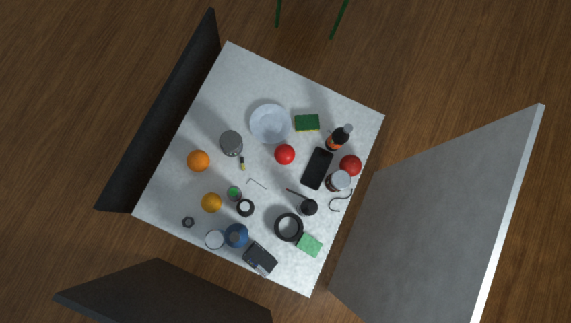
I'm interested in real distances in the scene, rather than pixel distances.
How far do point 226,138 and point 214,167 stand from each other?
0.14 metres

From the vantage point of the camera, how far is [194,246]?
2026mm

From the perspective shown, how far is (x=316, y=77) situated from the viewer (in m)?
2.29

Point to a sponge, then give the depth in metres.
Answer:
(306, 122), 1.324 metres

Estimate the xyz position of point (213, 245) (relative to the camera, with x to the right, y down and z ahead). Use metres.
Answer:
(-0.235, 0.275, 1.117)

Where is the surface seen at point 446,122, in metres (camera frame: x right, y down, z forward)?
(1.093, -0.267, 2.327)

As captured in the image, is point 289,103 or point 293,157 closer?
point 293,157

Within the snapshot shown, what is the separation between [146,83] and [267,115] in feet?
3.96

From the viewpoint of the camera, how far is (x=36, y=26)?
2171 millimetres

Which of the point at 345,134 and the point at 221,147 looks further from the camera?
the point at 221,147

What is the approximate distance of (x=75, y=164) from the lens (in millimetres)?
2045

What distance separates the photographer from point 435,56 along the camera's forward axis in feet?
7.90

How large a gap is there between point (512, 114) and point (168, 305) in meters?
1.34

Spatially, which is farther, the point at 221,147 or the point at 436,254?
the point at 221,147

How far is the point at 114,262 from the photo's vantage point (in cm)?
197.0

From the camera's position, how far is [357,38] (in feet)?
7.79

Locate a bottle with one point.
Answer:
(236, 235)

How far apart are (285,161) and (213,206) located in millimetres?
302

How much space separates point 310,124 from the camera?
132.4 cm
